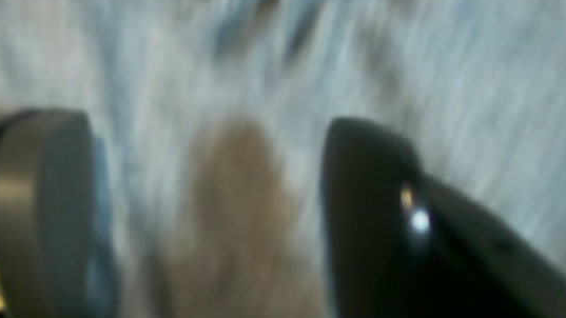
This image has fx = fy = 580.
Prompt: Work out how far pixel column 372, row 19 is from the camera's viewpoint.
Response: Around 7.1 in.

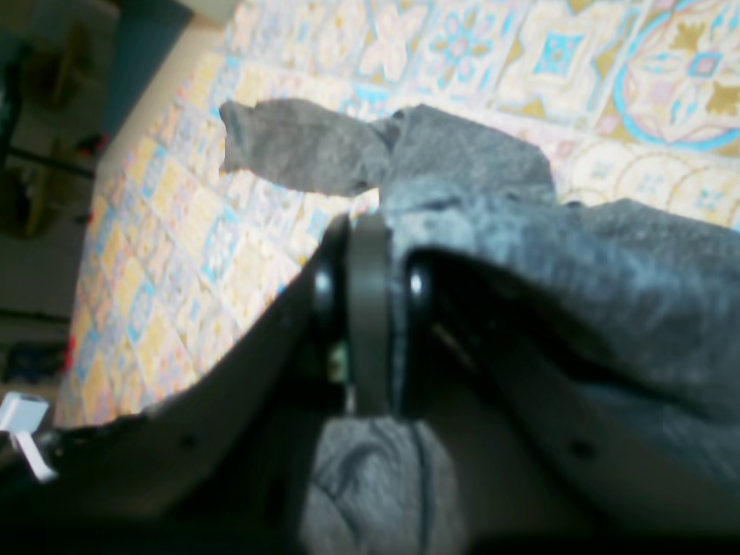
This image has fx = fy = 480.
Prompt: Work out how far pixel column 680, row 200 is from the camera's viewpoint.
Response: Around 9.1 in.

